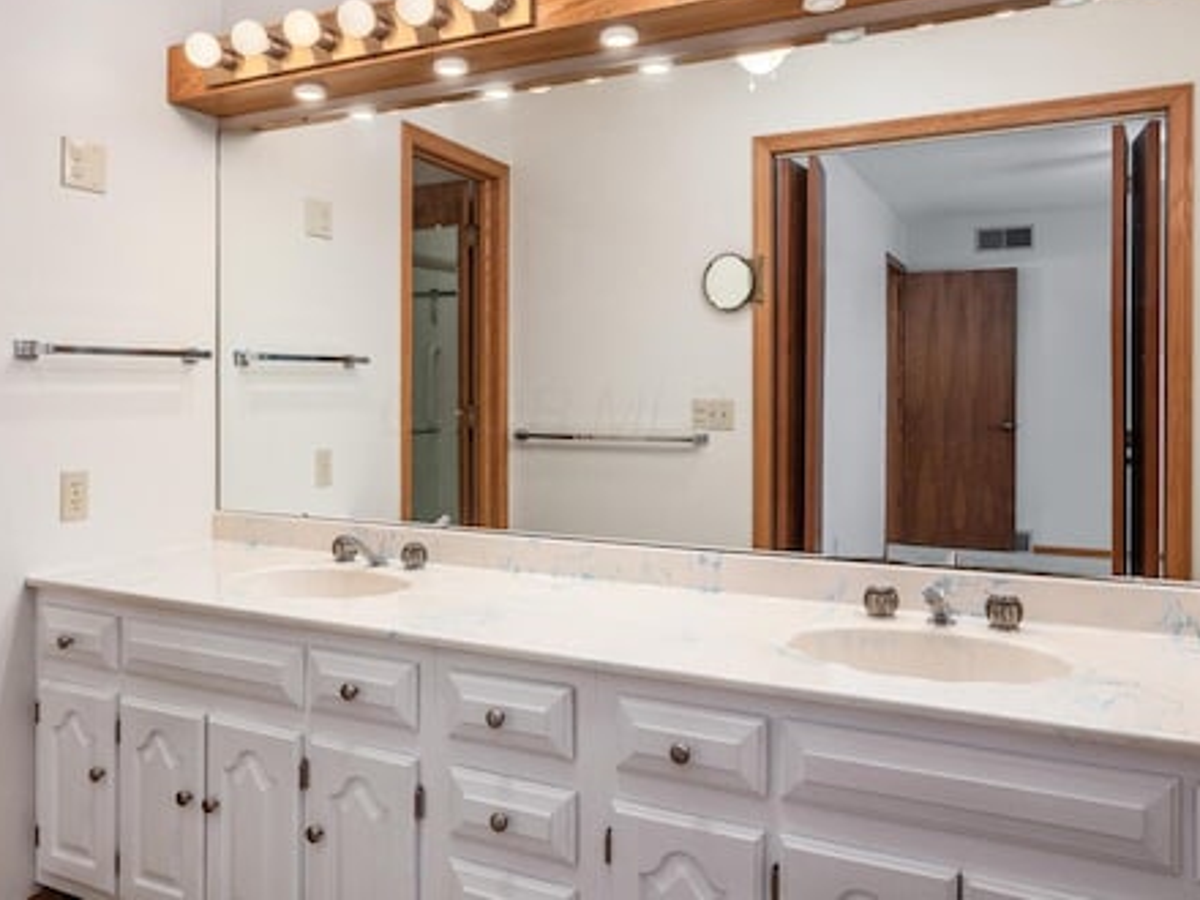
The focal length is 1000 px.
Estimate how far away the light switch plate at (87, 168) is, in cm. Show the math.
Opposite edges: (85, 139), (85, 192)
Physical size ≈ 11.9 cm
Apparent size = 192 - 139 = 53 px
Depth = focal length × physical size / apparent size = 1000 × 11.9 / 53 = 224.5 cm
